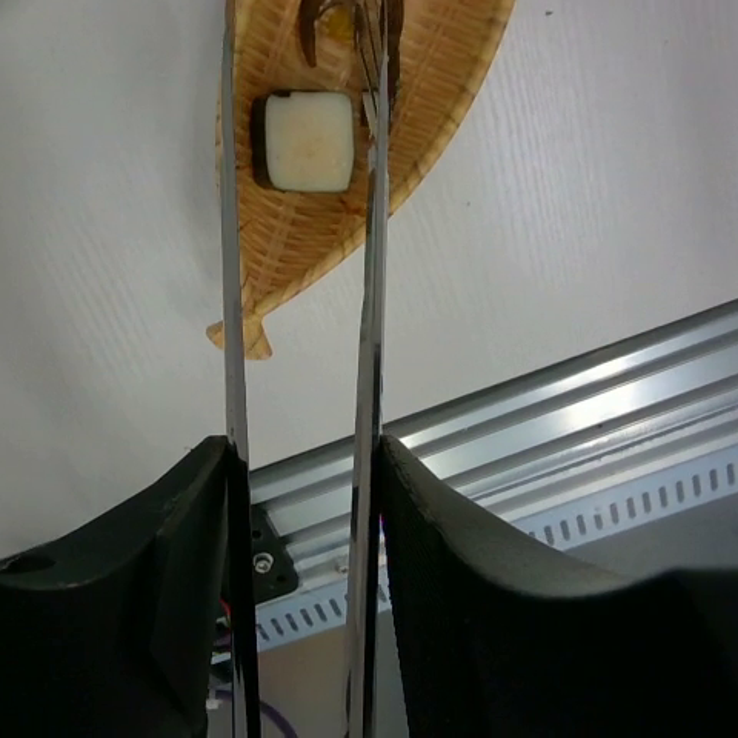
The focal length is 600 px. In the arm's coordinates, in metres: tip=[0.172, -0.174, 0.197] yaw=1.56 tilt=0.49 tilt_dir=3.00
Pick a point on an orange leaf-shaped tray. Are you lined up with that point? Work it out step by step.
Orange leaf-shaped tray: pixel (297, 234)
Going straight down, the gripper lands at: (283, 299)
Error right in the image: about 0.008 m
Error up in the image: about 0.026 m
Image right, in the arm's axes = (cos(yaw), sin(yaw)) = (cos(1.56), sin(1.56)) = (0.011, 1.000)
Image up, in the arm's axes = (-sin(yaw), cos(yaw)) = (-1.000, 0.011)
Move = error right * image right + error up * image up = 0.008 * (0.011, 1.000) + 0.026 * (-1.000, 0.011) = (-0.026, 0.008) m
Target = tip + move = (0.172, -0.174) + (-0.026, 0.008) = (0.146, -0.166) m
Length of the move = sqrt((-0.026)^2 + 0.008^2) = 0.027 m
Lined up (within 0.02 m)? 0.027 >= 0.02, so no
